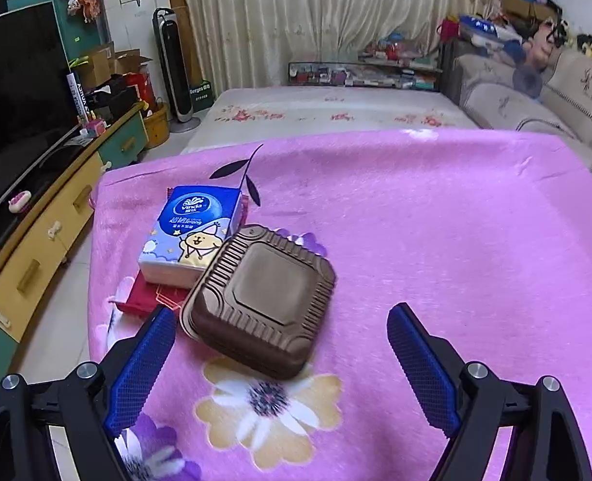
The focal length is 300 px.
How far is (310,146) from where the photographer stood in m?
0.249

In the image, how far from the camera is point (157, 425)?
11.8 cm

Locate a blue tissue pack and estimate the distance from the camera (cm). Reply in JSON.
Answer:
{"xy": [192, 234], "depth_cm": 16.9}

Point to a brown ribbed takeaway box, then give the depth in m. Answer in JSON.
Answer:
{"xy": [264, 297], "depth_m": 0.137}

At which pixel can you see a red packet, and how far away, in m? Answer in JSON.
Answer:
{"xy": [145, 297], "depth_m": 0.162}

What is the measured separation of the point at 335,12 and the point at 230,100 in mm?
1250

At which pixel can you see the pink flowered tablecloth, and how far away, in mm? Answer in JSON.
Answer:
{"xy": [450, 227], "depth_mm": 208}

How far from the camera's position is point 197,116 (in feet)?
6.853

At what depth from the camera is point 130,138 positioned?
5.023ft

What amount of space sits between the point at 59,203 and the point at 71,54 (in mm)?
1228

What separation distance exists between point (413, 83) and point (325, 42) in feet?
2.836

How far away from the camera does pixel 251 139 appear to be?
4.741ft

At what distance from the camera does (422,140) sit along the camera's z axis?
0.851 feet

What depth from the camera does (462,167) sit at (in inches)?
10.17

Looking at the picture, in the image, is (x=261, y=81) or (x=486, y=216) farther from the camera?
(x=261, y=81)

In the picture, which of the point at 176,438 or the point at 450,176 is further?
the point at 450,176

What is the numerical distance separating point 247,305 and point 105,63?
1.980 metres

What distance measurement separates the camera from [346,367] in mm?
143

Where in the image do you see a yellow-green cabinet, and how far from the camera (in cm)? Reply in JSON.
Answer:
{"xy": [38, 251], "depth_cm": 90.3}

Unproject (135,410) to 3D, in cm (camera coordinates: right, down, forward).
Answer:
(-4.7, 5.1, 6.9)

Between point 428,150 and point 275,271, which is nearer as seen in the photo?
point 275,271

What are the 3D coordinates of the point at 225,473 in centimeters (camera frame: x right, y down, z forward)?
(-3.0, 10.9, 10.4)
